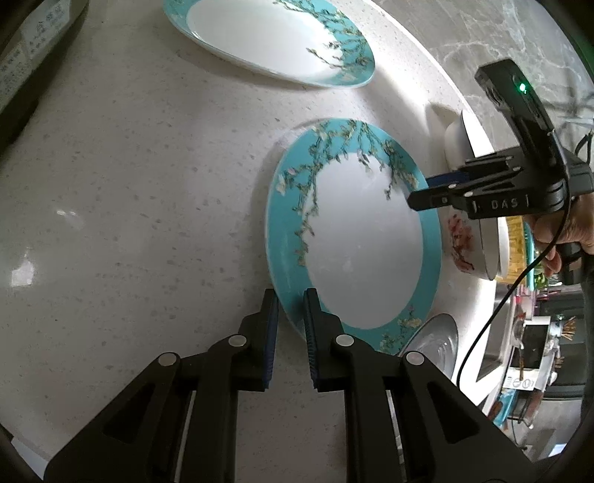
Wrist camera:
1. Tell me how far into the scene the spot at (406, 155) sits, measured from the camera.
(A) 0.42 m (B) 0.20 m
B
2. Which is closer: the spot at (144, 276), the spot at (237, 155)?
(A) the spot at (144, 276) (B) the spot at (237, 155)
A
3. From this vantage point, how far off is the spot at (176, 247)?
(A) 0.11 m (B) 0.05 m (C) 0.02 m (D) 0.24 m
A
